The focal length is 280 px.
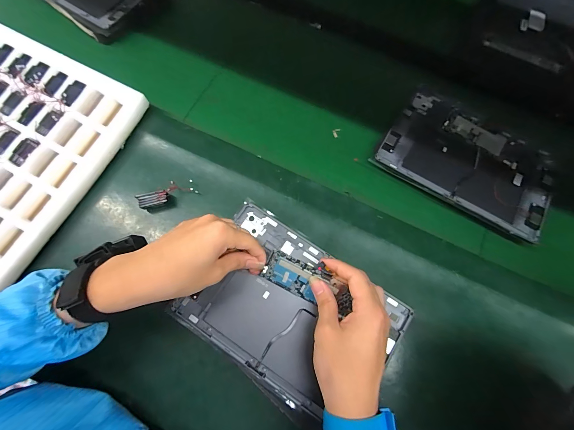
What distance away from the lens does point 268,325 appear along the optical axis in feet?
1.092

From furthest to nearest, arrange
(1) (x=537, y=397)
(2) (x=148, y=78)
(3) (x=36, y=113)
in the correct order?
(2) (x=148, y=78), (3) (x=36, y=113), (1) (x=537, y=397)

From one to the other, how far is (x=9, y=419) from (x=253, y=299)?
0.757ft

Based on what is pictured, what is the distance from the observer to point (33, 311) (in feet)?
0.764

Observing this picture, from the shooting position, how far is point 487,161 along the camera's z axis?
0.414 m

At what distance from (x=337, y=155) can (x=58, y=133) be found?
0.391 meters

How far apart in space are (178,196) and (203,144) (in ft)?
0.277

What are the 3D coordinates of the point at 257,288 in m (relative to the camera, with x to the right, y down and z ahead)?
(-0.036, 0.091, 0.342)

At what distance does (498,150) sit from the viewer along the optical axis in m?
0.418

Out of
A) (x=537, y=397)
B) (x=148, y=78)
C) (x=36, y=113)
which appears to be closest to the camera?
(x=537, y=397)

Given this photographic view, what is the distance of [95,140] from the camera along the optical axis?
38.4 cm

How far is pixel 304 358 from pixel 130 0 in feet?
2.020

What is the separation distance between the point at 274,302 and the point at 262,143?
8.88 inches

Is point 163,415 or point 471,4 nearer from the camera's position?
point 163,415

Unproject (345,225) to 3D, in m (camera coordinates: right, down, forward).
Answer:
(0.081, 0.015, 0.384)

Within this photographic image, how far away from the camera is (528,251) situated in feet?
1.292

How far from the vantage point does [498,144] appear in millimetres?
421

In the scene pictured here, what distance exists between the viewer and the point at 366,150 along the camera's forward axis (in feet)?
1.406

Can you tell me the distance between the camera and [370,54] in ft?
1.855

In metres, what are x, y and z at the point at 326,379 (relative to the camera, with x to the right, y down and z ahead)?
(0.035, 0.148, 0.250)

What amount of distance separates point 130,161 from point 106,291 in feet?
0.729

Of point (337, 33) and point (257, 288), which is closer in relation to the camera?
point (257, 288)

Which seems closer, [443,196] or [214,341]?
[214,341]
